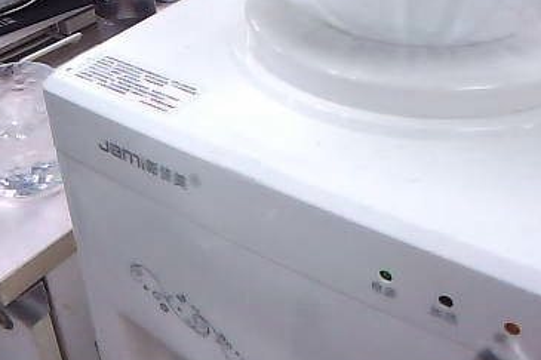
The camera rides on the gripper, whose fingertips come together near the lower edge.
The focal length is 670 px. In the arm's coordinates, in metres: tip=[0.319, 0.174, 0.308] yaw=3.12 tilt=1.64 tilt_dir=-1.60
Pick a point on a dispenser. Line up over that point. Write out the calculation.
Dispenser: at (409, 225)
Spot straight below the gripper: below the picture
Offset right in the picture ≈ 0.054 m
Offset up in the picture ≈ 0.134 m
Picture right, in the arm's axes = (cos(yaw), sin(yaw)) = (cos(3.12), sin(3.12)) = (-1.000, 0.022)
Picture up, in the arm's axes = (-sin(yaw), cos(yaw)) = (-0.022, -1.000)
Move = offset right × picture right + offset up × picture up = 0.054 × (-1.000, 0.022) + 0.134 × (-0.022, -1.000) = (-0.057, -0.133) m
Goal = tip + move = (0.319, 0.174) + (-0.057, -0.133) = (0.262, 0.041) m
Distance to move = √((-0.057)² + (-0.133)²) = 0.145 m
Lined up before moving (within 0.02 m)? 0.145 ≥ 0.02, so no
